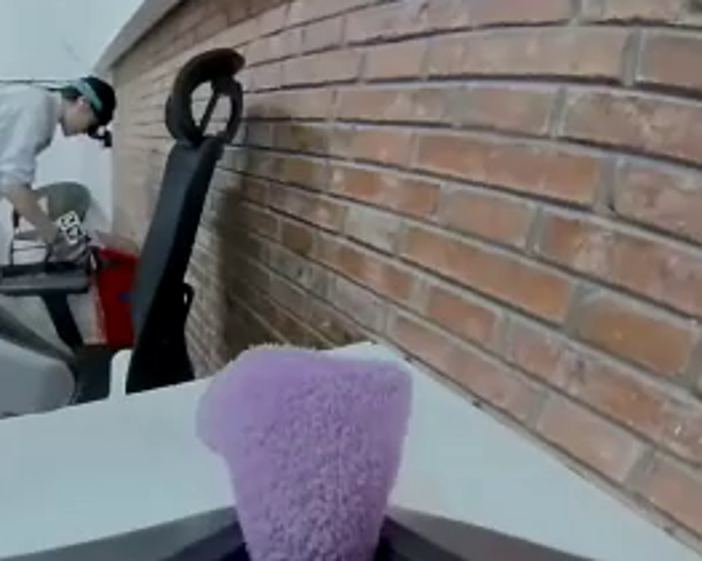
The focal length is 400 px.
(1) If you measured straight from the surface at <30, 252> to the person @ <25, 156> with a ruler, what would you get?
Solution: 61.8 inches
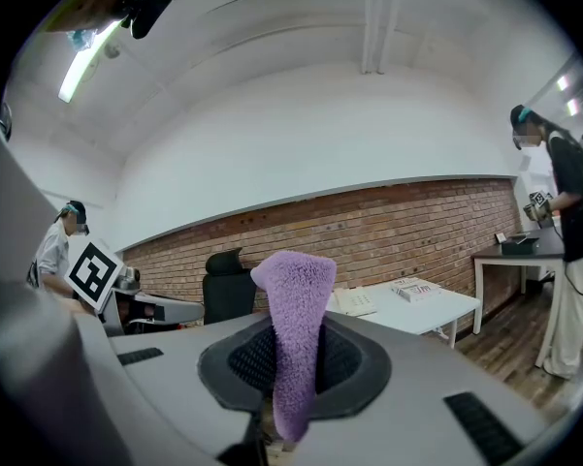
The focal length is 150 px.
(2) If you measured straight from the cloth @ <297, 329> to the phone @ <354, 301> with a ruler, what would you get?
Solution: 25.1 inches
